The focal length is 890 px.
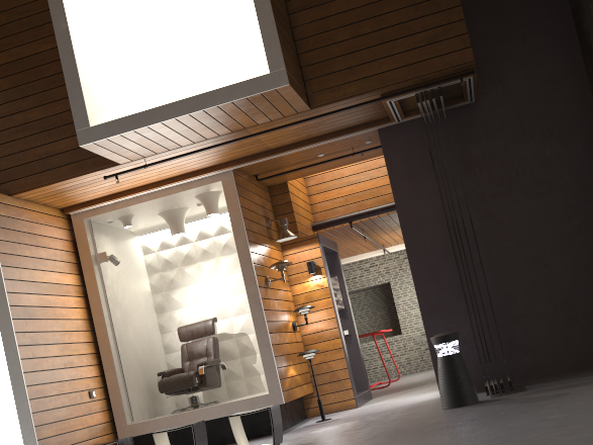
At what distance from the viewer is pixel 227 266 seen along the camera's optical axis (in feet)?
38.7

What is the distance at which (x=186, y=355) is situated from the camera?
1135 cm

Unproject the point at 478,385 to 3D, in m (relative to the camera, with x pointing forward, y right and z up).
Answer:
(9.48, 1.95, -1.75)

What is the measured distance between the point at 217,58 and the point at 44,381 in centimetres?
387

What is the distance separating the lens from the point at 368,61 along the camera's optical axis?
8.68m

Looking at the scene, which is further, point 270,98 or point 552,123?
point 552,123

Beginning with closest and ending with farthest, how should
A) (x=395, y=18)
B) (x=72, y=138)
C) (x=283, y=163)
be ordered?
(x=395, y=18), (x=72, y=138), (x=283, y=163)

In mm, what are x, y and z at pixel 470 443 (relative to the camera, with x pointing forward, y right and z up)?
(5362, 1062, -1345)

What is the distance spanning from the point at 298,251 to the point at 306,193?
5.23 ft

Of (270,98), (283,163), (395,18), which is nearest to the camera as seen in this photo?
(270,98)

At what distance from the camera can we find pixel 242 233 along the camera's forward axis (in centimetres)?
1008

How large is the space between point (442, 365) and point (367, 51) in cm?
305

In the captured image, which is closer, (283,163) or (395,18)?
(395,18)

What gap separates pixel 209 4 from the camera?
993 cm

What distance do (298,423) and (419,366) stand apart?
8411 millimetres

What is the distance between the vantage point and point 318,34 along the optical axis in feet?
28.9

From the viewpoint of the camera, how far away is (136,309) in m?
11.3

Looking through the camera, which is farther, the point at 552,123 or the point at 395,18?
the point at 552,123

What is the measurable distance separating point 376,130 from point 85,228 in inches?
139

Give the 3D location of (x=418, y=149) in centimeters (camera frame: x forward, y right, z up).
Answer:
(990, 133, 79)

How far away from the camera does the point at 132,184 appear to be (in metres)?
10.0

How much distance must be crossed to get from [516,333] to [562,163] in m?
1.85

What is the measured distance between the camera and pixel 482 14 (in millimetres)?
9911
